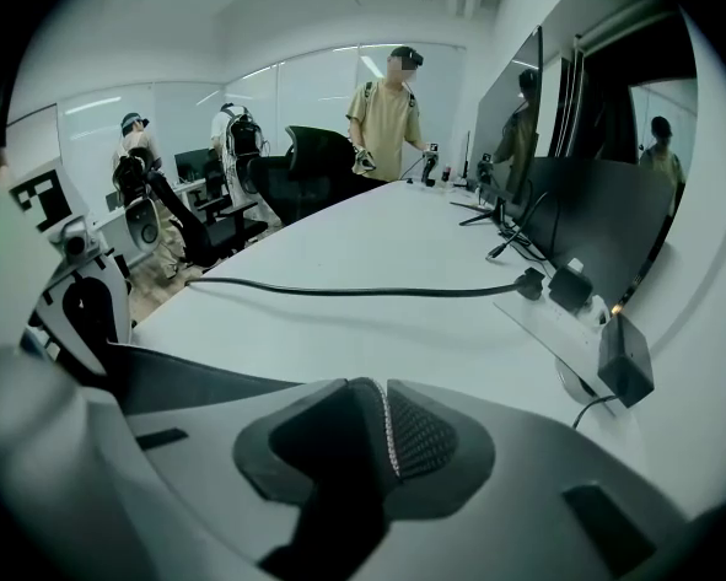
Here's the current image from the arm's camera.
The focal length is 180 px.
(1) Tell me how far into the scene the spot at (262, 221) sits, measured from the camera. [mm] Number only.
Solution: 1266
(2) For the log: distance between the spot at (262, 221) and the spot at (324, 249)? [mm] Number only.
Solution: 1288
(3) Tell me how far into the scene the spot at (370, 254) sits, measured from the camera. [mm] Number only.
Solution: 283
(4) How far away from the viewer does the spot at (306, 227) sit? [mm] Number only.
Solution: 363
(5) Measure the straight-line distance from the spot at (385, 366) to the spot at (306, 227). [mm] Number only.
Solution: 323
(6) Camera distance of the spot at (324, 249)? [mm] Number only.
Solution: 289
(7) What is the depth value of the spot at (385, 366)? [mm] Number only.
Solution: 139
